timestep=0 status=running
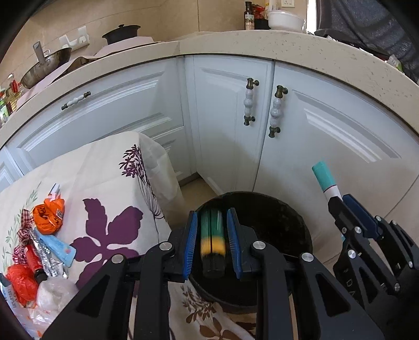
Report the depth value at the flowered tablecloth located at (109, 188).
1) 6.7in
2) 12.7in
1
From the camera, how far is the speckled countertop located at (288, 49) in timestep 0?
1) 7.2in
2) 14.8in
1
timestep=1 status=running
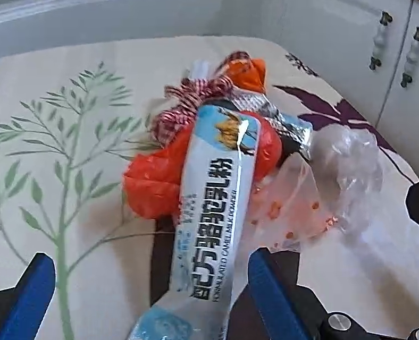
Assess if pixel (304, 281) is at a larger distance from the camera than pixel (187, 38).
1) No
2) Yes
1
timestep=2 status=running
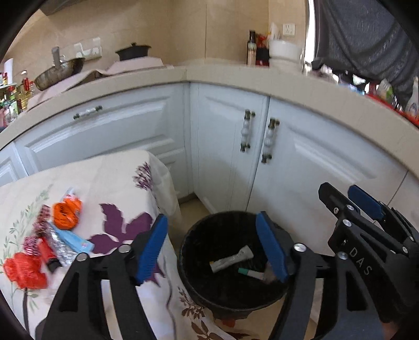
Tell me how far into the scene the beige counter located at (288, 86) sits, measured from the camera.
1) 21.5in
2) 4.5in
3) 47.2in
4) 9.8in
4
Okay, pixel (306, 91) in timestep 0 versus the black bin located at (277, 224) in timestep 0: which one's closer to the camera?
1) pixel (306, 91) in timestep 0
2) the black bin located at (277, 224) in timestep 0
1
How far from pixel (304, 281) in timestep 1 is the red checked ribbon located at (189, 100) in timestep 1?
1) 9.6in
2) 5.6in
2
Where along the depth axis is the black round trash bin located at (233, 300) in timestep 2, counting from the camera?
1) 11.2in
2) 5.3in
1
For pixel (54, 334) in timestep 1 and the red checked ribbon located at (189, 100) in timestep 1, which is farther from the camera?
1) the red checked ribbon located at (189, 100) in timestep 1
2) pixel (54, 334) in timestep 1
1
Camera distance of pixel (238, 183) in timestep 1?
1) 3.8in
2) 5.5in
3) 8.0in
2
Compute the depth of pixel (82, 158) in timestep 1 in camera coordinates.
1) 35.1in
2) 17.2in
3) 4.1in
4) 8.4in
4
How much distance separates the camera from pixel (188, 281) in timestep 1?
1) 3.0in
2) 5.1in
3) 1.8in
2
